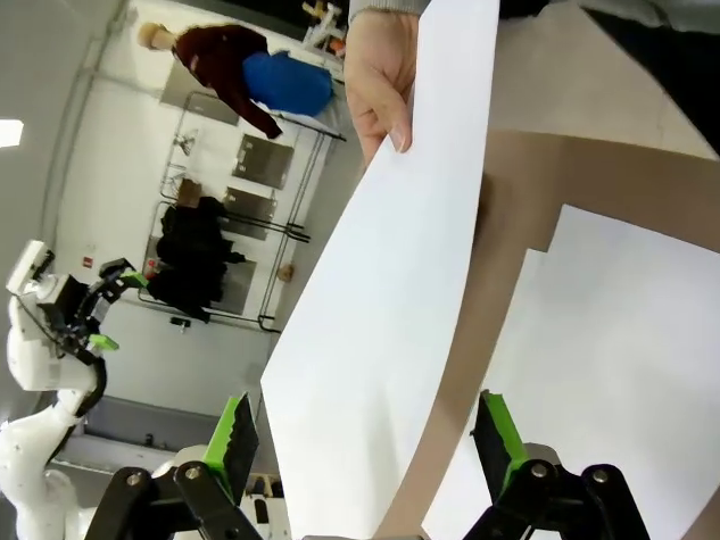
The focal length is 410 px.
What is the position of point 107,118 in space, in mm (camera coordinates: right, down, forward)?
(-2406, -1460, 3218)

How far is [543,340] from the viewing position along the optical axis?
30.0 cm

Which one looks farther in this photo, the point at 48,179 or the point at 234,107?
the point at 48,179

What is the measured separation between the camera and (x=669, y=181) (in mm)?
221

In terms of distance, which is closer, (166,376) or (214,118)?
(214,118)

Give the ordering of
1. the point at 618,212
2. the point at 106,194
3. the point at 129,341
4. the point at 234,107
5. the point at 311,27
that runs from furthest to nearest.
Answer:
1. the point at 129,341
2. the point at 106,194
3. the point at 311,27
4. the point at 234,107
5. the point at 618,212

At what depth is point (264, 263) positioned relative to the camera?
4149mm

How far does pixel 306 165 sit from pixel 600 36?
122.40 inches

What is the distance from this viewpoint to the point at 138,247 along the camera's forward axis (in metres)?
3.678

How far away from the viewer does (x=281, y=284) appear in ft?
14.060

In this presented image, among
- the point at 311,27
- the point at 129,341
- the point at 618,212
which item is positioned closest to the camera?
the point at 618,212

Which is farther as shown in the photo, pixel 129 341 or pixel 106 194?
pixel 129 341

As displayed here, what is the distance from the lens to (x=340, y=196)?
3388 millimetres

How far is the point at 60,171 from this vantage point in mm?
3113

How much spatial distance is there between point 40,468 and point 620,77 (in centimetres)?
196.9

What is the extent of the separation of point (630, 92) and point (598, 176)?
4.024 ft

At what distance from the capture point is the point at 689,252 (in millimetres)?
199

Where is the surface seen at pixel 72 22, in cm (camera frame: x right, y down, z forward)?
(-225.0, -196.2, 220.3)

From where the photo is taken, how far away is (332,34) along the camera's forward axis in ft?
8.096

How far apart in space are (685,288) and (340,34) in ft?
9.018

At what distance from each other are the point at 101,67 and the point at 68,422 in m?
3.840

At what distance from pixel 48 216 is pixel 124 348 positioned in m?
1.639

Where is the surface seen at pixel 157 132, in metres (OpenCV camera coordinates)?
(-1.917, -1.315, 3.425)
